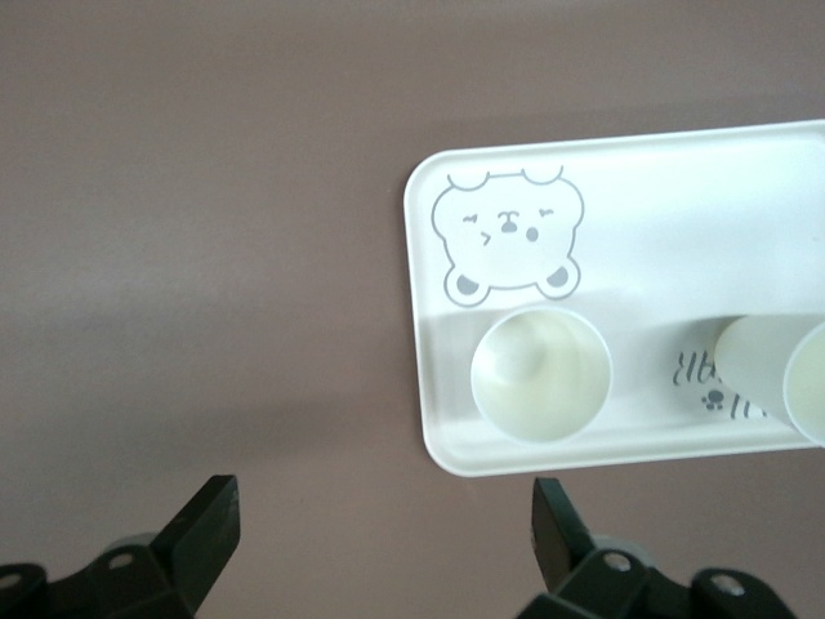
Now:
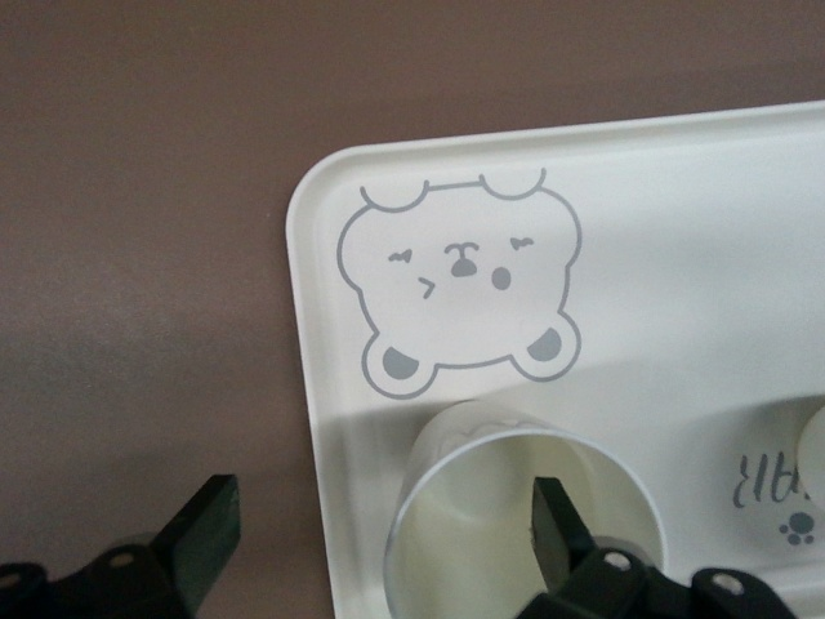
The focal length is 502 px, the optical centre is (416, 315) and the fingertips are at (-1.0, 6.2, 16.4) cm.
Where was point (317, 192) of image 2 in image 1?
[421, 178]
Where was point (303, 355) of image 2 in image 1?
[411, 278]
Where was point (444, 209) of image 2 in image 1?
[498, 190]
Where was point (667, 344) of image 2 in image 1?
[635, 280]
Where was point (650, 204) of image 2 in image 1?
[629, 190]
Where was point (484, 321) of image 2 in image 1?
[520, 261]
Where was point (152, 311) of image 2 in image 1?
[311, 255]
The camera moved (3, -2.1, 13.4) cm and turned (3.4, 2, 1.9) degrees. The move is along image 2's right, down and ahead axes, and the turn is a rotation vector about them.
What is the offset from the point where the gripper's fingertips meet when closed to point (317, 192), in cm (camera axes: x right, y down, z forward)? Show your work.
Same point in image 1: (421, 178)
Lens distortion: small
Without the rotation = (421, 178) rotated by (-3.4, -2, -1.9) degrees = (400, 210)
Shift in x = 400 − 317 = 83 px
Pixels from centre = 400 − 416 = -16 px
Depth = (focal length × move right − pixels from centre × move ahead) ÷ shift = (502 × 3 − (-16) × 13.4) ÷ 83 = (1506 − (-214.4)) ÷ 83 = 1720.4 ÷ 83 = 20.7 cm
Right of the camera = (x − centre x) × depth ÷ focal length = (317 − 416) × 20.7 ÷ 502 = -4.1 cm
Down from the camera = (y − centre y) × depth ÷ focal length = (192 − 315) × 20.7 ÷ 502 = -5.1 cm
Offset = (right, down, depth) − fingertips = (-4.1, -5.1, 20.7) − (-1.0, 6.2, 16.4) = (-3.1, -11.3, 4.3) cm
Between the fingers? no
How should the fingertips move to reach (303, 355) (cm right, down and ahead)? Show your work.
Same point in image 1: (411, 278)
Lens distortion: small
Without the rotation = (411, 278) rotated by (-3.4, -2, -1.9) degrees = (393, 308)
Shift in x = 393 − 303 = 90 px
Pixels from centre = 393 − 416 = -23 px
Depth = (focal length × move right − pixels from centre × move ahead) ÷ shift = (502 × 3 − (-23) × 13.4) ÷ 90 = (1506 − (-308.2)) ÷ 90 = 1814.2 ÷ 90 = 20.2 cm
Right of the camera = (x − centre x) × depth ÷ focal length = (303 − 416) × 20.2 ÷ 502 = -4.5 cm
Down from the camera = (y − centre y) × depth ÷ focal length = (355 − 315) × 20.2 ÷ 502 = 1.6 cm
Offset = (right, down, depth) − fingertips = (-4.5, 1.6, 20.2) − (-1.0, 6.2, 16.4) = (-3.5, -4.6, 3.8) cm
Between the fingers? no
